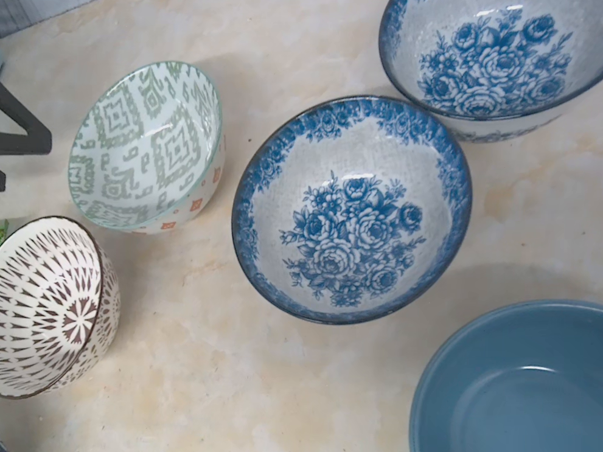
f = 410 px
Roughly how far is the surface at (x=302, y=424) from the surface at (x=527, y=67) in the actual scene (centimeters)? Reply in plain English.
Between the surface at (x=302, y=424) and the surface at (x=527, y=67), the distance is 24.2 cm.
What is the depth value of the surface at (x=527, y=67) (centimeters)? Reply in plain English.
Relative to the camera, the surface at (x=527, y=67) sits at a depth of 28.4 cm.
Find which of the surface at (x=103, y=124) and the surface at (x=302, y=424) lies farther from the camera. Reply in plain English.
Given the surface at (x=103, y=124) and the surface at (x=302, y=424), the farther one from the lens is the surface at (x=103, y=124).
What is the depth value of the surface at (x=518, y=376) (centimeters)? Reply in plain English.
In this image, the depth of the surface at (x=518, y=376) is roughly 20.9 cm.
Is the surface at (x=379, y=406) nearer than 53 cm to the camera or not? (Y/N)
Y
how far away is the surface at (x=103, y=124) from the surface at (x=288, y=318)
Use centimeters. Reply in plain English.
Going straight from the surface at (x=288, y=318) to the surface at (x=103, y=124) covers 21.0 cm.
